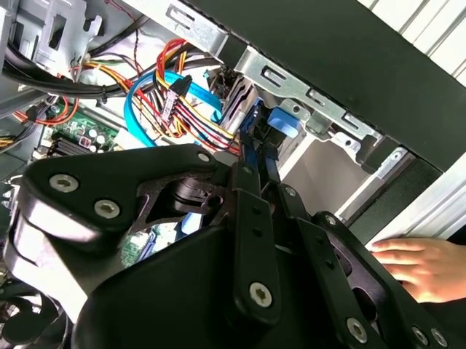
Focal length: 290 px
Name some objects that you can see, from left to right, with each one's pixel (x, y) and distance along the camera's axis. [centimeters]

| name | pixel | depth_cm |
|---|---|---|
| black cable | [22, 70] | 18.9 |
| green circuit board | [82, 130] | 30.3 |
| green circuit board | [133, 245] | 38.2 |
| black cable | [142, 20] | 26.2 |
| blue plastic latch | [279, 119] | 14.8 |

